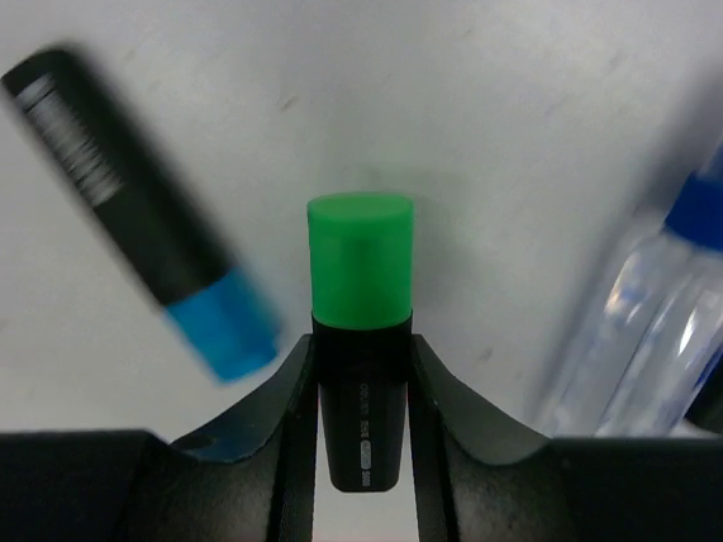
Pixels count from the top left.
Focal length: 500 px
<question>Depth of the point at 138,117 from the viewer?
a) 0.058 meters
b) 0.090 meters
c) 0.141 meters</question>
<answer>c</answer>
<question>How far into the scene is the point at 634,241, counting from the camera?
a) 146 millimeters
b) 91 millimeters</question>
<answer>a</answer>
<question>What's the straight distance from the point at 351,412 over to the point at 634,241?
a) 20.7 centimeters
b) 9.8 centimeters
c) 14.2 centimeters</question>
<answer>b</answer>
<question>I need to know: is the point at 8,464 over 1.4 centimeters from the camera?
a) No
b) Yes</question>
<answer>b</answer>
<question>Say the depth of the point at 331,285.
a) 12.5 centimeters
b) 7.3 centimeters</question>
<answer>a</answer>
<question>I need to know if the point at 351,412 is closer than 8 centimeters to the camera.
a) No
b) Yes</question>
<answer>a</answer>
